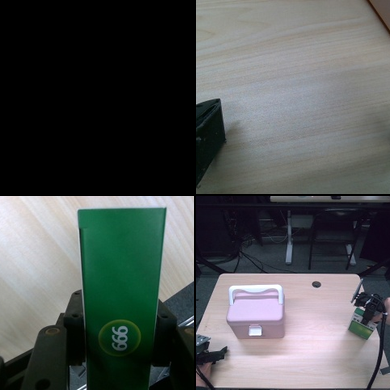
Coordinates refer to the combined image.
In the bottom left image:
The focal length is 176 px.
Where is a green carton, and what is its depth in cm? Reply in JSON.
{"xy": [121, 277], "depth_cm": 6.6}
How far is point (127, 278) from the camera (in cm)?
6.6
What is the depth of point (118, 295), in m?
0.068
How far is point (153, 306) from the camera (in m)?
0.070
